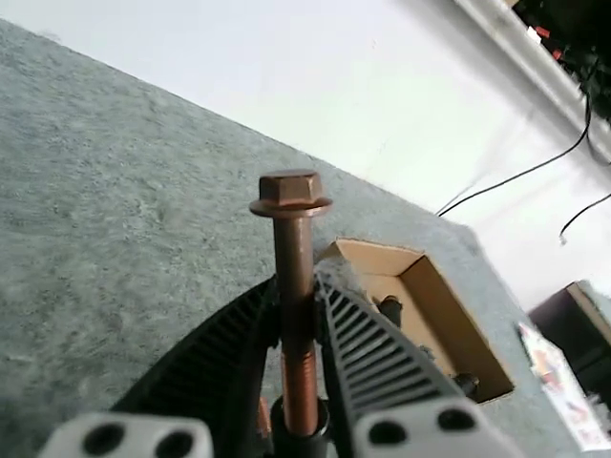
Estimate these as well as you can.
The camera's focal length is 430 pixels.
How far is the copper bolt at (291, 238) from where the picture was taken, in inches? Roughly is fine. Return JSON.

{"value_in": 4}

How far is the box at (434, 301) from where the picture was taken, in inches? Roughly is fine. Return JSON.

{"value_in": 17}

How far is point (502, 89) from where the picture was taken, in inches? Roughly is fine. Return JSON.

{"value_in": 24}

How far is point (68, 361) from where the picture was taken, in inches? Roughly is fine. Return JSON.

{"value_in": 8}

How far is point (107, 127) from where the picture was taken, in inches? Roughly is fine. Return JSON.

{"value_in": 13}

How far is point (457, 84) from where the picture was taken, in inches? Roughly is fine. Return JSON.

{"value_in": 23}

